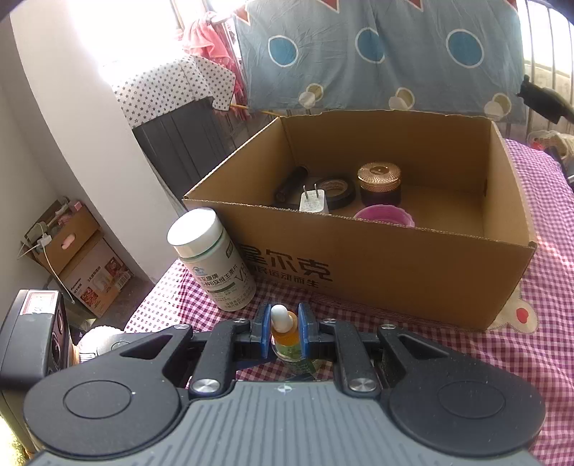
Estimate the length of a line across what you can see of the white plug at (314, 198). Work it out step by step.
True size ~ 2.9 cm
Edge pixels: (300, 197), (326, 199)
Size in pixels = sqrt((326 - 300)**2 + (199 - 197)**2) = 26 px
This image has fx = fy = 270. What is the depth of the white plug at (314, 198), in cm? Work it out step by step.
Distance from the camera = focal length * true size / size in pixels = 270 * 2.9 / 26 = 30.1 cm
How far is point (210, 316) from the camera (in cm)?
27.2
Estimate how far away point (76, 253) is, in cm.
76.2
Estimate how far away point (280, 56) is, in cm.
129.8
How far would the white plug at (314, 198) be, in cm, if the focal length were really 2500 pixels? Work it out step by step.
Distance from the camera = focal length * true size / size in pixels = 2500 * 2.9 / 26 = 278.8 cm
